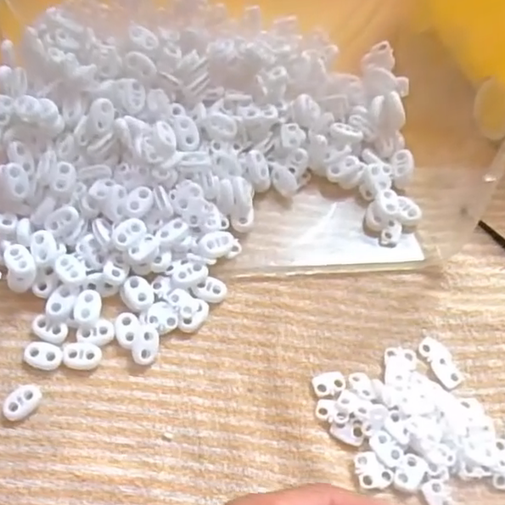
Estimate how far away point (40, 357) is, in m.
0.336
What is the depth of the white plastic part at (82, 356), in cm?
33.8
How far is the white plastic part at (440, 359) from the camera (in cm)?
33.7
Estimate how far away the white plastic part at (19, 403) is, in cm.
32.8
